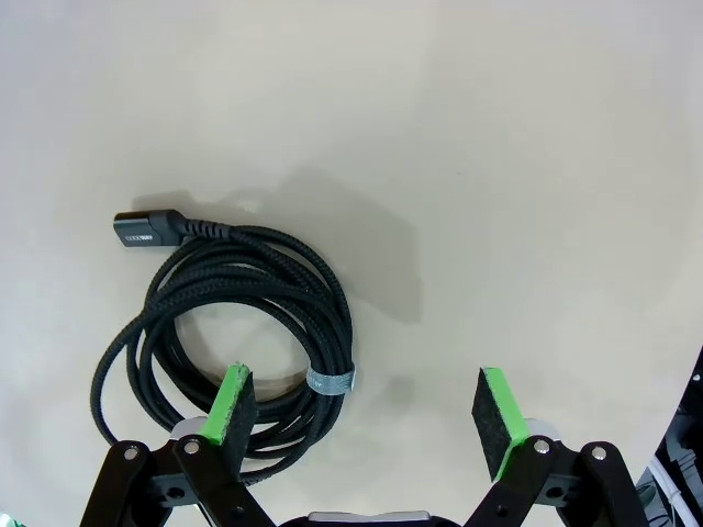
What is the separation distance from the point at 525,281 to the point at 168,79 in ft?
0.606

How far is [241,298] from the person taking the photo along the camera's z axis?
16.1 centimetres

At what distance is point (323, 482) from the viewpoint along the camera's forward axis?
22.2 cm

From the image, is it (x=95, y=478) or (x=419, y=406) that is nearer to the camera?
(x=419, y=406)

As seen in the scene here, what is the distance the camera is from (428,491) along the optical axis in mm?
225

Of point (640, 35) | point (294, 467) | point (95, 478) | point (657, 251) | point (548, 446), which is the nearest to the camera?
point (548, 446)

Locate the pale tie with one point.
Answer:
(333,380)

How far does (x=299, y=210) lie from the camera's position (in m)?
0.165

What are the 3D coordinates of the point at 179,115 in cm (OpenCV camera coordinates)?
(-7.4, -6.7, 15.2)

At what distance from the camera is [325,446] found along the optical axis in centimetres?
21.1

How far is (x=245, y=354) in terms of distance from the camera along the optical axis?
190 millimetres

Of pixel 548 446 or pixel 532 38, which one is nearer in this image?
pixel 548 446

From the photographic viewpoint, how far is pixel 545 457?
0.086 metres

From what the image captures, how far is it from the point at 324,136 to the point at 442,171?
5.0 cm

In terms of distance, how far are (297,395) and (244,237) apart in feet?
0.265

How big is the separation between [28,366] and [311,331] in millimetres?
211

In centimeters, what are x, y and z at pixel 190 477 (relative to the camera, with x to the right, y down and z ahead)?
(-3.8, 4.9, 8.1)

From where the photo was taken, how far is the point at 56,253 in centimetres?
17.4
